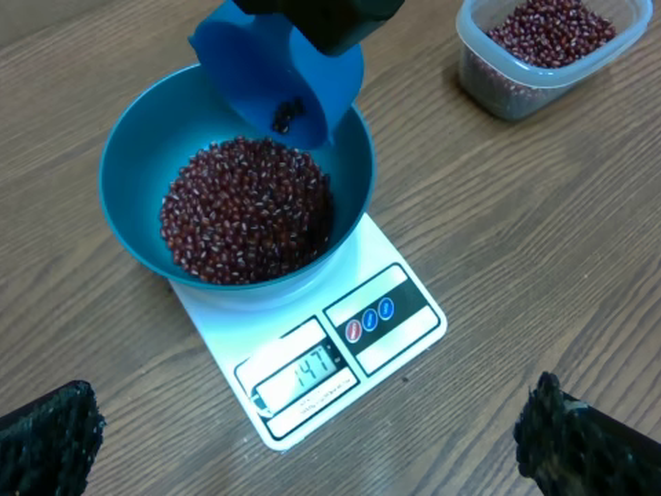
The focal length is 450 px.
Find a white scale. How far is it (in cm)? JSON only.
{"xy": [311, 339], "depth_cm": 31.0}
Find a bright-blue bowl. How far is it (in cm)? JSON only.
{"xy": [181, 117], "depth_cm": 31.9}
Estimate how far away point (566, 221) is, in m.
0.37
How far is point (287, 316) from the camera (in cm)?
31.4
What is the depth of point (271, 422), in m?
0.29
